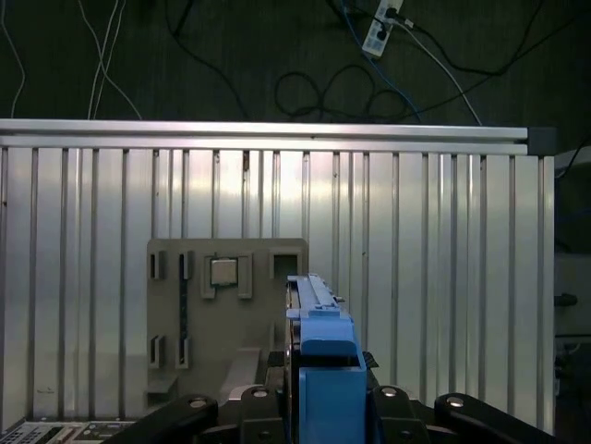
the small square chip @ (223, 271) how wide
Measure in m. 0.032 metres.
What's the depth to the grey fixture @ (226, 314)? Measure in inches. 18.6 inches.
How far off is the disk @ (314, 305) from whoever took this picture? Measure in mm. 152 millimetres.
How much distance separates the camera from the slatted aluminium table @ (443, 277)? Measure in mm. 487 millimetres.
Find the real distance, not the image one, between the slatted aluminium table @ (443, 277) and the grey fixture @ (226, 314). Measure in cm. 29.1 centimetres.
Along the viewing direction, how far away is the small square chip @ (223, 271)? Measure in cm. 46.6 centimetres.
